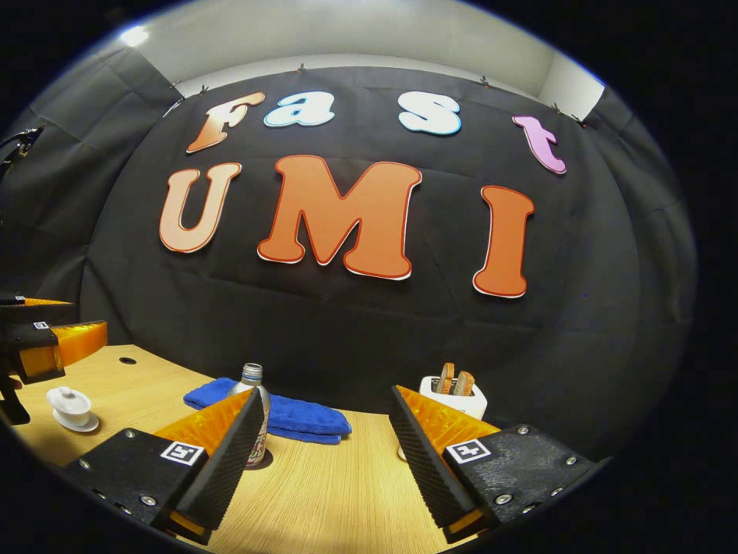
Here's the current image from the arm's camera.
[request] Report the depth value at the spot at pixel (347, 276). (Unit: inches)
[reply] Approx. 21.6 in
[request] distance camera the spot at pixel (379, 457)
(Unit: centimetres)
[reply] Approx. 35.1 cm
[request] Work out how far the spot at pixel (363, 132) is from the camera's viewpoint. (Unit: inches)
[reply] Approx. 24.3 in
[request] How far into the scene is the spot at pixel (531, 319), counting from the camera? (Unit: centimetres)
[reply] Approx. 52.3 cm
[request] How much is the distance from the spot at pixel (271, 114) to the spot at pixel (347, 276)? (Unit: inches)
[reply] Approx. 28.4 in
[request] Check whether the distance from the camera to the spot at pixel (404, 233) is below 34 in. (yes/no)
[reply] Yes
